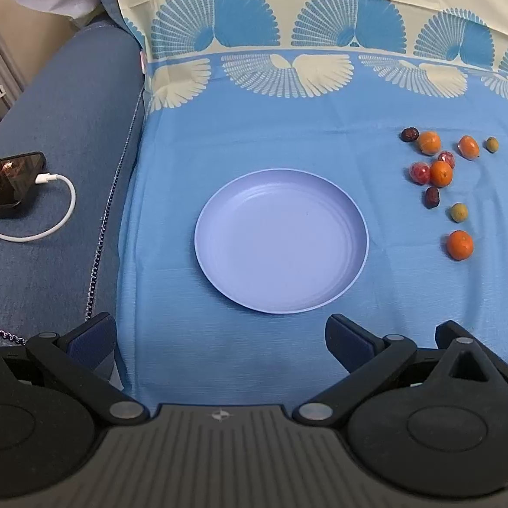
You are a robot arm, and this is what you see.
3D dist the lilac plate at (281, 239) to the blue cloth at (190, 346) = 161 mm
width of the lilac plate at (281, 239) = 199 mm
